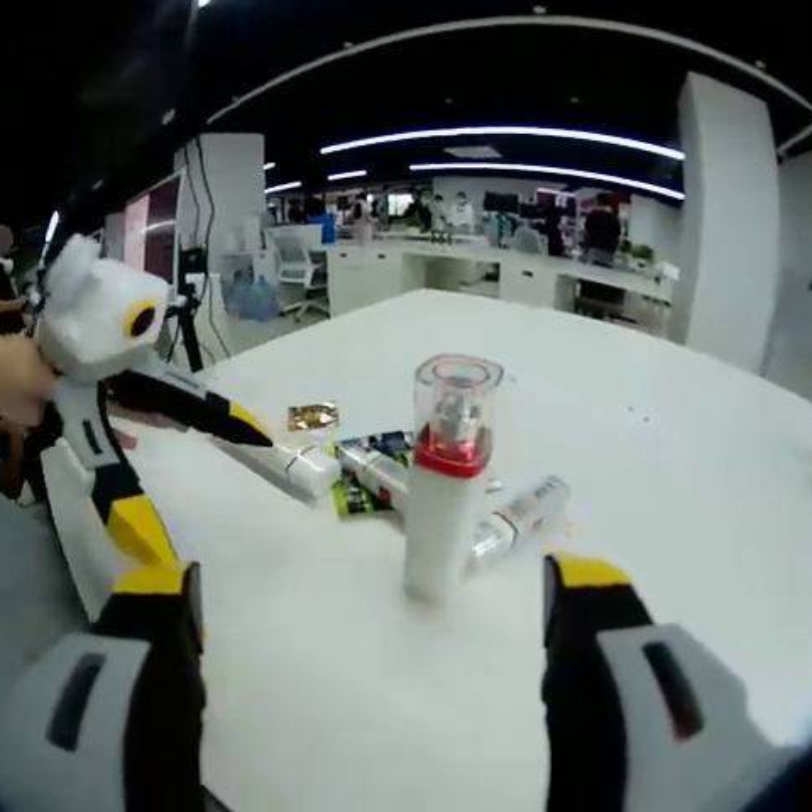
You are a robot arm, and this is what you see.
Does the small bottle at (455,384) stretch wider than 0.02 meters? yes
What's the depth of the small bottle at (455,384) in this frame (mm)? Somewhere near 156 millimeters.
